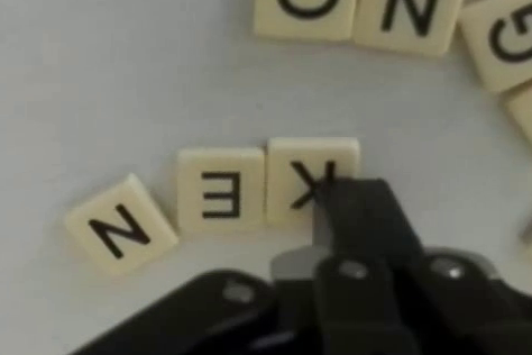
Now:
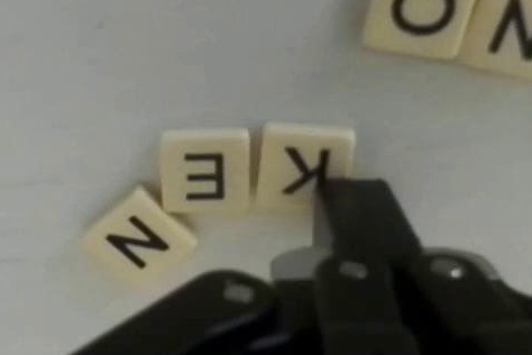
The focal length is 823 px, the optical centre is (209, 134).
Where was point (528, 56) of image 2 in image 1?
[422, 32]
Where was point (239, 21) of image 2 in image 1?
[131, 19]
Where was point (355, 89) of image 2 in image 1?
[256, 79]
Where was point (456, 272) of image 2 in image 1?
on the gripper
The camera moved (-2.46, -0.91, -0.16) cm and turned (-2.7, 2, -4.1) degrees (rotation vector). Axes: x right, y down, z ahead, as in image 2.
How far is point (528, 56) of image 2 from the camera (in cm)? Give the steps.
Match in image 1: (422, 32)
Lens distortion: small
Corrected for the turn = (422, 32) rotated by (2.7, -2, 4.1) degrees = (401, 8)
Disparity in x = 401 − 528 = -127 px
Pixels from centre = 401 − 209 = 192 px
Depth = (focal length × move right − pixels from centre × move ahead) ÷ disparity = (823 × (-2.46) − 192 × (-0.16)) ÷ (-127) = (-2024.58 − (-30.72)) ÷ (-127) = -1993.86 ÷ (-127) = 15.7 cm
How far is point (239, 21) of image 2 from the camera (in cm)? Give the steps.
Match in image 1: (131, 19)
Lens distortion: small
Corrected for the turn = (131, 19) rotated by (2.7, -2, 4.1) degrees = (111, -28)
Disparity in x = 111 − 239 = -128 px
Pixels from centre = 111 − 209 = -98 px
Depth = (focal length × move right − pixels from centre × move ahead) ÷ disparity = (823 × (-2.46) − (-98) × (-0.16)) ÷ (-128) = (-2024.58 − 15.68) ÷ (-128) = -2040.26 ÷ (-128) = 15.9 cm
